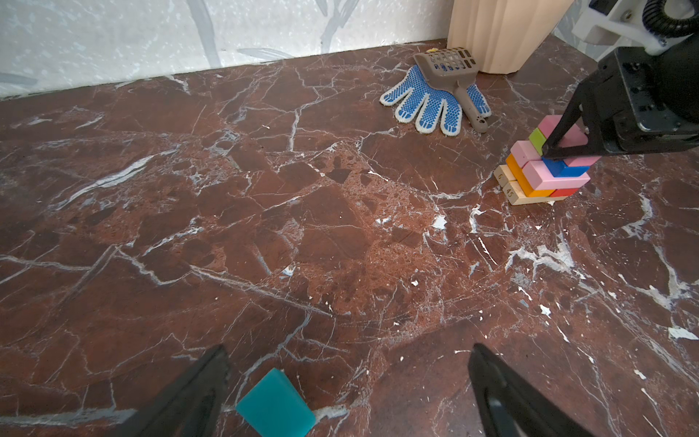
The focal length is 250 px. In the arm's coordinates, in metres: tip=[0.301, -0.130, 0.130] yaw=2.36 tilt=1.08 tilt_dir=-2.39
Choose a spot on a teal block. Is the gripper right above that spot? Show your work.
Teal block: pixel (276, 406)
Where the gripper would land: (335, 381)
Error right in the picture ≈ -0.040 m
Error up in the picture ≈ -0.015 m
Picture right, in the arm's axes = (cos(yaw), sin(yaw)) = (cos(2.36), sin(2.36)) = (-0.710, 0.704)
Picture up, in the arm's axes = (-sin(yaw), cos(yaw)) = (-0.704, -0.710)
Move = error right × picture right + error up × picture up = -0.040 × (-0.710, 0.704) + (-0.015) × (-0.704, -0.710) = (0.039, -0.018) m
Goal = tip + move = (0.301, -0.130) + (0.039, -0.018) = (0.340, -0.148) m
Distance to move = √(0.039² + (-0.018)²) = 0.043 m
Lined up (within 0.02 m)? 0.043 ≥ 0.02, so no
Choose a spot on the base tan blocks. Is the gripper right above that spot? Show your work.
Base tan blocks: pixel (509, 186)
Where the gripper would land: (335, 381)
Error right in the picture ≈ 0.208 m
Error up in the picture ≈ 0.188 m
Picture right, in the arm's axes = (cos(yaw), sin(yaw)) = (cos(2.36), sin(2.36)) = (-0.710, 0.704)
Picture up, in the arm's axes = (-sin(yaw), cos(yaw)) = (-0.704, -0.710)
Move = error right × picture right + error up × picture up = 0.208 × (-0.710, 0.704) + 0.188 × (-0.704, -0.710) = (-0.280, 0.013) m
Goal = tip + move = (0.301, -0.130) + (-0.280, 0.013) = (0.021, -0.117) m
Distance to move = √((-0.280)² + 0.013²) = 0.280 m
Lined up (within 0.02 m)? 0.280 ≥ 0.02, so no
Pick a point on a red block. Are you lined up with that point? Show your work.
Red block: pixel (565, 192)
Where the gripper would land: (335, 381)
Error right in the picture ≈ 0.266 m
Error up in the picture ≈ 0.174 m
Picture right, in the arm's axes = (cos(yaw), sin(yaw)) = (cos(2.36), sin(2.36)) = (-0.710, 0.704)
Picture up, in the arm's axes = (-sin(yaw), cos(yaw)) = (-0.704, -0.710)
Move = error right × picture right + error up × picture up = 0.266 × (-0.710, 0.704) + 0.174 × (-0.704, -0.710) = (-0.311, 0.064) m
Goal = tip + move = (0.301, -0.130) + (-0.311, 0.064) = (-0.010, -0.066) m
Distance to move = √((-0.311)² + 0.064²) = 0.318 m
Lined up (within 0.02 m)? 0.318 ≥ 0.02, so no
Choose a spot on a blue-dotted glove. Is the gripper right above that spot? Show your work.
Blue-dotted glove: pixel (427, 102)
Where the gripper would land: (335, 381)
Error right in the picture ≈ 0.137 m
Error up in the picture ≈ 0.350 m
Picture right, in the arm's axes = (cos(yaw), sin(yaw)) = (cos(2.36), sin(2.36)) = (-0.710, 0.704)
Picture up, in the arm's axes = (-sin(yaw), cos(yaw)) = (-0.704, -0.710)
Move = error right × picture right + error up × picture up = 0.137 × (-0.710, 0.704) + 0.350 × (-0.704, -0.710) = (-0.344, -0.152) m
Goal = tip + move = (0.301, -0.130) + (-0.344, -0.152) = (-0.043, -0.282) m
Distance to move = √((-0.344)² + (-0.152)²) = 0.376 m
Lined up (within 0.02 m)? 0.376 ≥ 0.02, so no
